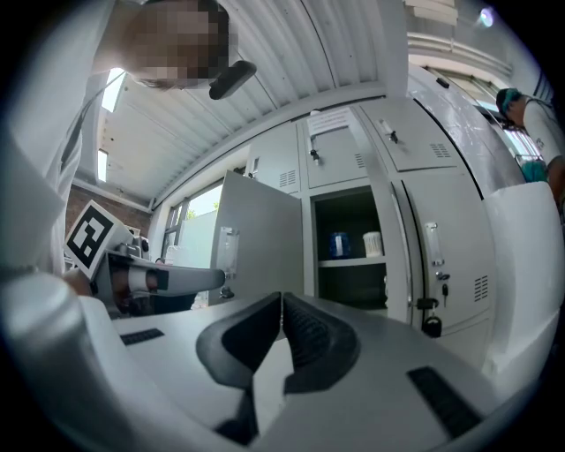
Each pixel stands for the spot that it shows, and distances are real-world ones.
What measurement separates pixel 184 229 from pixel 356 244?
9.377 feet

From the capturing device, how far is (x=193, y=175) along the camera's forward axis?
6.646ft

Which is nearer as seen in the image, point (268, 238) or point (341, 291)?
point (268, 238)

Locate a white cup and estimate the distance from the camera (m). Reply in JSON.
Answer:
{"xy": [373, 244], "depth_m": 0.364}

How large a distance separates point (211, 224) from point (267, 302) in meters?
2.093

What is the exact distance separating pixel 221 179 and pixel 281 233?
2.198 metres

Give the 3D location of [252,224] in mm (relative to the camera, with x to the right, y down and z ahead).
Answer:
(-74, -3, 311)

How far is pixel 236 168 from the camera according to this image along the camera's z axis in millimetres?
1891

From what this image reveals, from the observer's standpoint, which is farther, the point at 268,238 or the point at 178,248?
the point at 178,248

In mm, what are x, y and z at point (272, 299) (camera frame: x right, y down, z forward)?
(-9, 54, 91)

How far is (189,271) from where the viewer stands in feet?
0.399

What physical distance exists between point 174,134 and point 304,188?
227.3 cm

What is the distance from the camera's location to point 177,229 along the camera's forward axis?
7.808 feet

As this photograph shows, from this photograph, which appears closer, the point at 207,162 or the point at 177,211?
the point at 207,162

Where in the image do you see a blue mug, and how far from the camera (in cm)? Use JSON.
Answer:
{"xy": [340, 245], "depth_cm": 40.2}

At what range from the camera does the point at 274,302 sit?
9.3 centimetres

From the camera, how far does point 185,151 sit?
173.0 cm

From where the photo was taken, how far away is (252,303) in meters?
0.079

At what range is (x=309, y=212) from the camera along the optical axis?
1.371ft

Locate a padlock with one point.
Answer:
[432,327]
